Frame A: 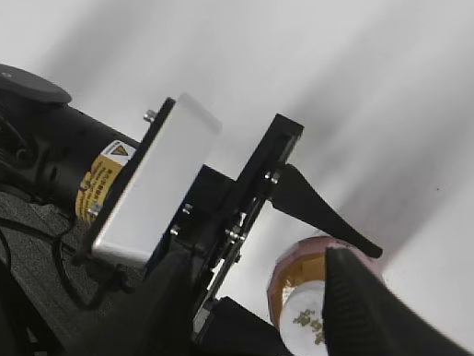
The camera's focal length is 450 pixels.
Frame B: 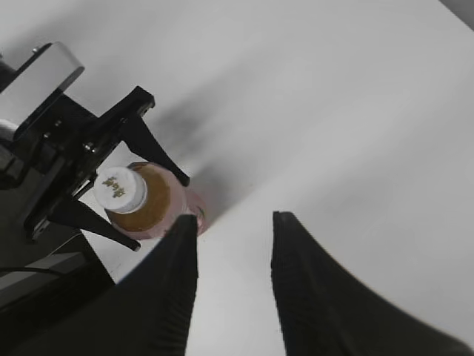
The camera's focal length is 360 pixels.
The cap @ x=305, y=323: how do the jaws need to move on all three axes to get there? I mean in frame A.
It needs 19 mm right, 48 mm down and 39 mm forward.
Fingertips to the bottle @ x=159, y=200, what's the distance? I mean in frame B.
163 mm in a straight line.
